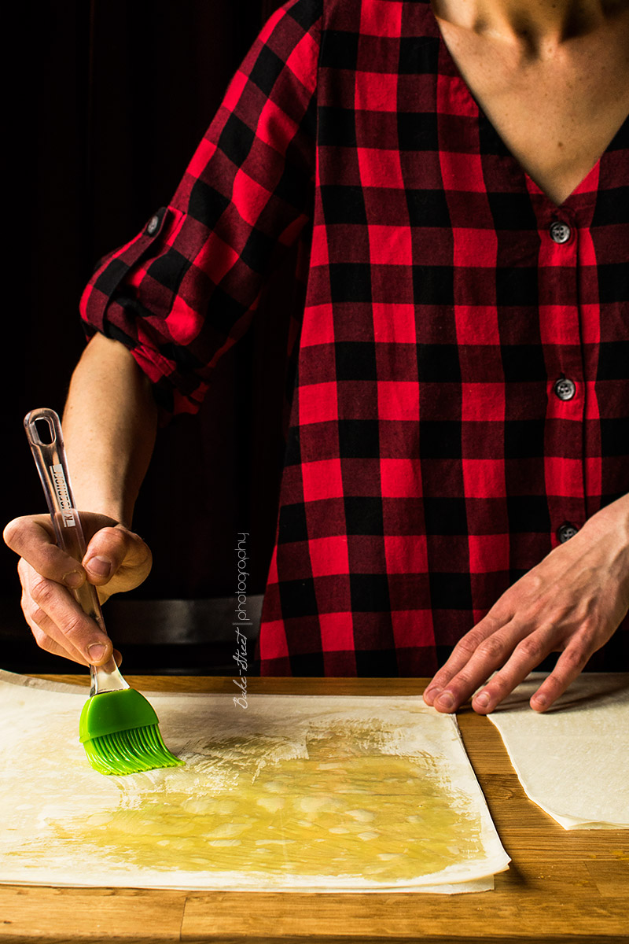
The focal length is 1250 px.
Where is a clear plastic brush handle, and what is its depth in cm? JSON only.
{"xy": [69, 527], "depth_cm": 65.2}
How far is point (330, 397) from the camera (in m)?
0.840
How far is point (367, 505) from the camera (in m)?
0.833
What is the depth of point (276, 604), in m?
0.847
